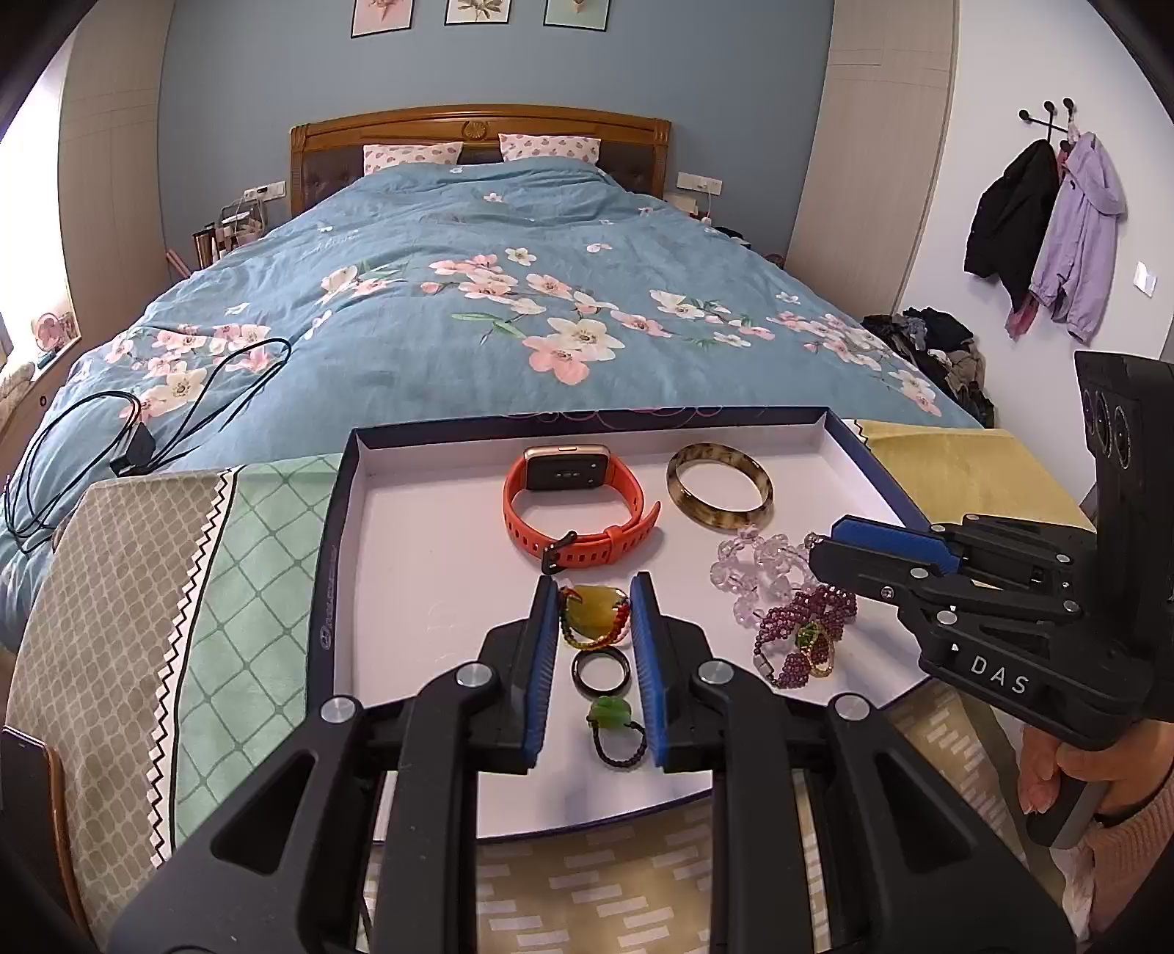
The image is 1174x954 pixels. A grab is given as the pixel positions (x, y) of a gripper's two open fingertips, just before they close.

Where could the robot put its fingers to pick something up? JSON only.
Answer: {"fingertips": [[585, 790], [604, 859]]}

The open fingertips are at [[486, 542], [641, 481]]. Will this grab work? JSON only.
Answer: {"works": true}

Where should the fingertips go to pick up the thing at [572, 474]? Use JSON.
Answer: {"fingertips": [[487, 500], [674, 525]]}

